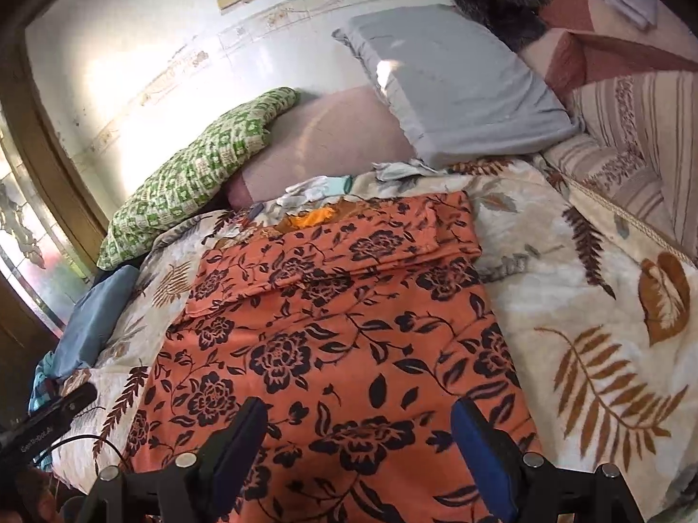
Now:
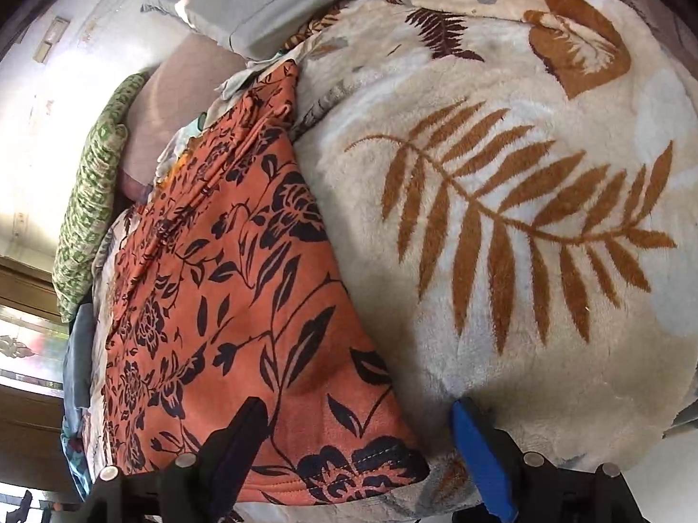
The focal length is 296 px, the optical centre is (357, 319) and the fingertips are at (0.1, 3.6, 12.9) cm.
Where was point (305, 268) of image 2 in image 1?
[518, 404]
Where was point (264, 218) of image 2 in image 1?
[475, 349]
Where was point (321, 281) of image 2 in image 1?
[527, 416]
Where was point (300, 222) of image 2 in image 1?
[510, 369]
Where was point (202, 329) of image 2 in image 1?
[377, 402]
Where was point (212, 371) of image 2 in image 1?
[424, 448]
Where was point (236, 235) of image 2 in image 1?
[437, 344]
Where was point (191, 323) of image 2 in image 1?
[359, 391]
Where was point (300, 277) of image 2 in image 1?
[516, 409]
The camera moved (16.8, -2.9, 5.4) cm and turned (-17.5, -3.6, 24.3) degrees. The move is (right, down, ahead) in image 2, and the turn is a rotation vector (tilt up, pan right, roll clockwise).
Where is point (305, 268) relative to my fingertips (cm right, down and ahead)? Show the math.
Same point in image 1: (518, 404)
Lens distortion: too large to triangulate
Depth ~ 14.0 cm
Right of the camera = (x - centre x) * depth / focal length = (305 - 357) * 14.0 / 296 = -2.5 cm
Down from the camera = (y - centre y) * depth / focal length = (268 - 319) * 14.0 / 296 = -2.4 cm
Offset = (right, down, depth) - fingertips = (-2.5, -2.4, 14.0) - (0.1, 3.6, 12.9) = (-2.6, -6.0, 1.1) cm
Would closing now pinch that exact spot? no
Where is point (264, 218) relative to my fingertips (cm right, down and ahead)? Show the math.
Same point in image 1: (475, 349)
Lens distortion: too large to triangulate
Depth ~ 17.7 cm
Right of the camera ~ -6.0 cm
Down from the camera ~ -6.6 cm
Offset = (right, down, depth) - fingertips = (-6.0, -6.6, 17.7) - (0.1, 3.6, 12.9) = (-6.1, -10.2, 4.8) cm
Would closing now pinch that exact spot? no
